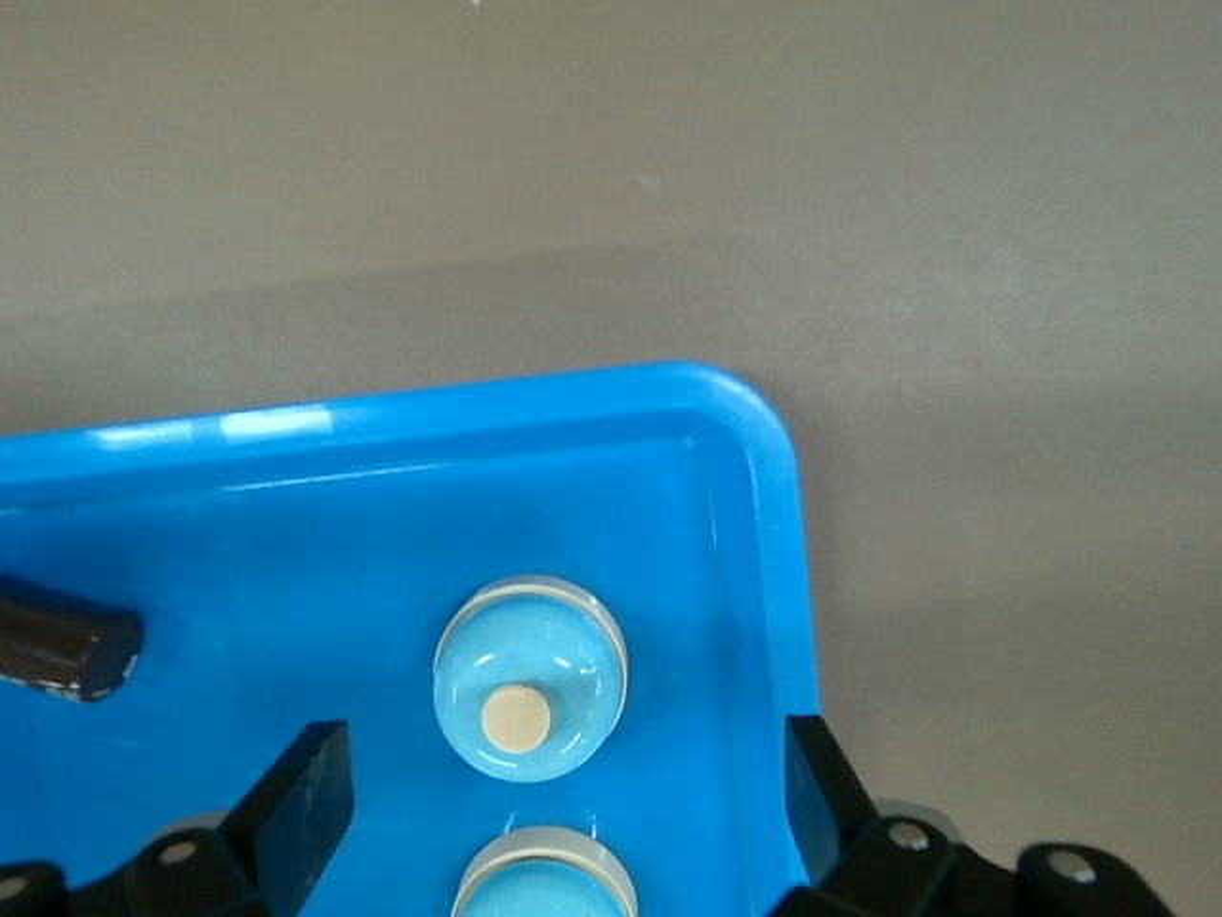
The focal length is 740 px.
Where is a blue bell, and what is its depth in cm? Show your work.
Position in the image: (527, 681)
Endpoints: (530, 577), (530, 782)
Apparent span = 782 - 577 = 205 px
Real span ≈ 6.2 cm
Distance from the camera = focal length × real span / apparent span = 740 × 6.2 / 205 = 22.4 cm
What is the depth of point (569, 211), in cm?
24.5
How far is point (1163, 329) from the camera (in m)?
0.24
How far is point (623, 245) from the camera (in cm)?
24.5
